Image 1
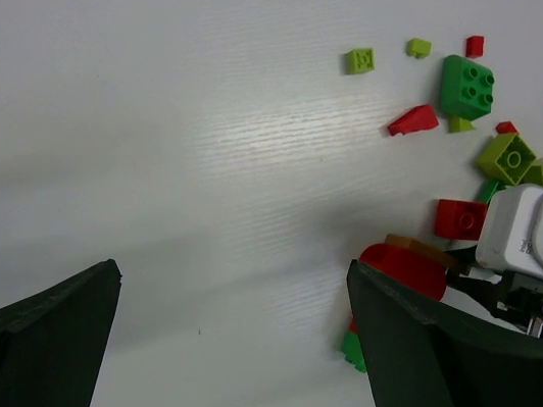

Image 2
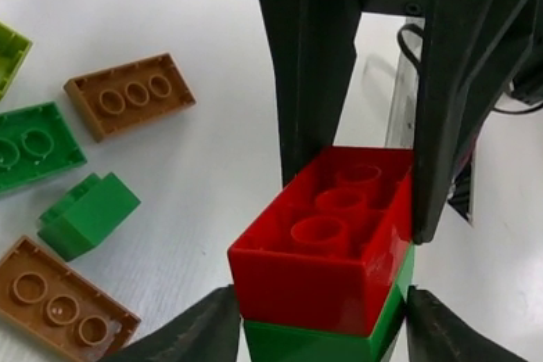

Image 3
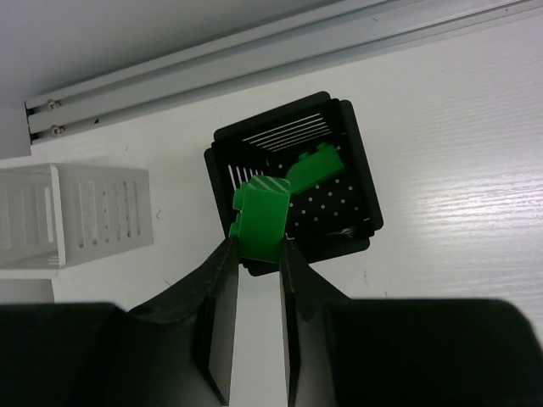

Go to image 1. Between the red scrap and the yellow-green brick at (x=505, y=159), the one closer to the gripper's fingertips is the red scrap.
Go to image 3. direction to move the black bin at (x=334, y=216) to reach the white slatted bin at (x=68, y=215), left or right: left
